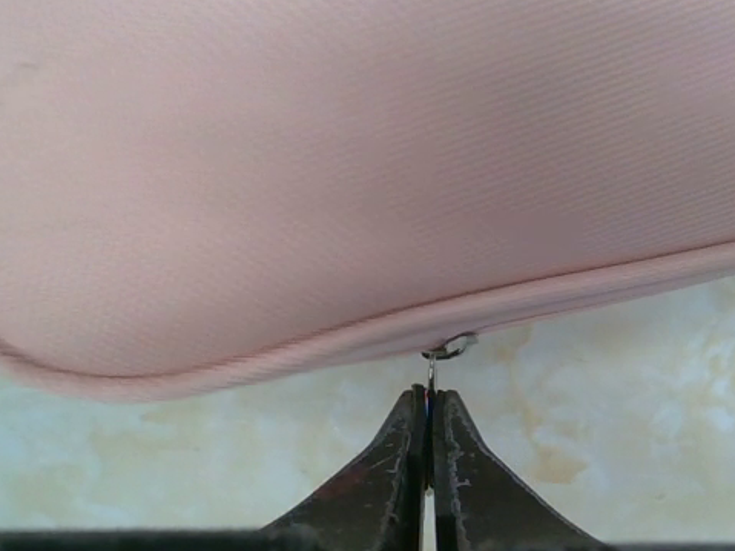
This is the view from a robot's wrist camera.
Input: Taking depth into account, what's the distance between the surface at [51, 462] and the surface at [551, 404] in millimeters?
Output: About 170 mm
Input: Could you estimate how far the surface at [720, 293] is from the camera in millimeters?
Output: About 219 mm
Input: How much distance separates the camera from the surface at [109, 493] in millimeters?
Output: About 233 mm
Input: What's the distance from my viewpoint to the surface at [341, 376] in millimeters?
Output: About 223 mm
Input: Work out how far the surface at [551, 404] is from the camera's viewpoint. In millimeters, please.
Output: About 229 mm
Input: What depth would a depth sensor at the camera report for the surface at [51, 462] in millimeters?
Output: About 229 mm
